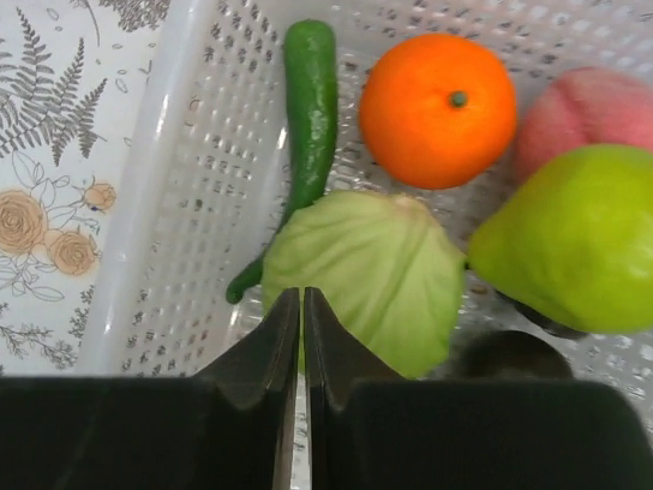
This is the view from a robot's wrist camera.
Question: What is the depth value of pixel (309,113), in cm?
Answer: Approximately 24.5 cm.

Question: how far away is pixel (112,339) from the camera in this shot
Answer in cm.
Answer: 18.3 cm, roughly.

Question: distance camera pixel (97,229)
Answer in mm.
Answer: Maybe 283 mm.

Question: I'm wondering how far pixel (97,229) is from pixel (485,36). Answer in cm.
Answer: Just about 24.6 cm.

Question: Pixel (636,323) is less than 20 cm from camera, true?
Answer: Yes

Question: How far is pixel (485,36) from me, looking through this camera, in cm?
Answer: 24.3 cm.

